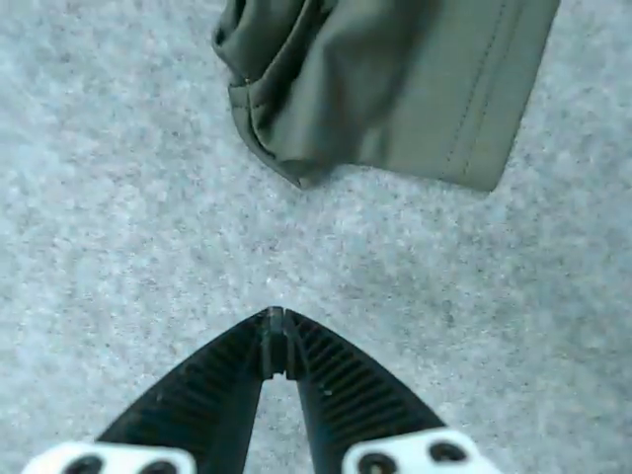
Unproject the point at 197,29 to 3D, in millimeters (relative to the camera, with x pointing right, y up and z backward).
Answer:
(-34, 65, -144)

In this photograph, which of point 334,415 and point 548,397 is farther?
point 548,397

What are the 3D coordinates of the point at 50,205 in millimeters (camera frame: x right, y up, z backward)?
(-91, 10, -161)

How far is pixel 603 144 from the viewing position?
148mm

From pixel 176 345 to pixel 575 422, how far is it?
0.16m

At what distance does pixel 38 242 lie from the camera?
165 mm

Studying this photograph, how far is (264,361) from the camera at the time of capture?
0.12 meters

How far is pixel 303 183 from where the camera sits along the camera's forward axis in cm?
14.5

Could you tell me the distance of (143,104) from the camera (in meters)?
0.15

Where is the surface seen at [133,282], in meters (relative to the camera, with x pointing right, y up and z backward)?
(-0.064, -0.018, -0.167)

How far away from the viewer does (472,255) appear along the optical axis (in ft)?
0.52

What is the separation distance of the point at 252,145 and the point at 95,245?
0.07 m

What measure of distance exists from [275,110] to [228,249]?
0.05 metres

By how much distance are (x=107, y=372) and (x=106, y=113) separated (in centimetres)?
9.9

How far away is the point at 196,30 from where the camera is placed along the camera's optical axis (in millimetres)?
144

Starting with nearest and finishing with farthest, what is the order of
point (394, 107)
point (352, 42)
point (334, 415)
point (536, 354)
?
point (334, 415), point (352, 42), point (394, 107), point (536, 354)

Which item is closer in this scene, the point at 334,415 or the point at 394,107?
the point at 334,415

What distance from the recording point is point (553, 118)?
147 millimetres

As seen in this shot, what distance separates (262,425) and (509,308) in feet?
0.34

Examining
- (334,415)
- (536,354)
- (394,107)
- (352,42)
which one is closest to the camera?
(334,415)

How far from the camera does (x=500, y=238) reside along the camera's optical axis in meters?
0.16

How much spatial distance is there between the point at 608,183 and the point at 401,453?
12.7cm
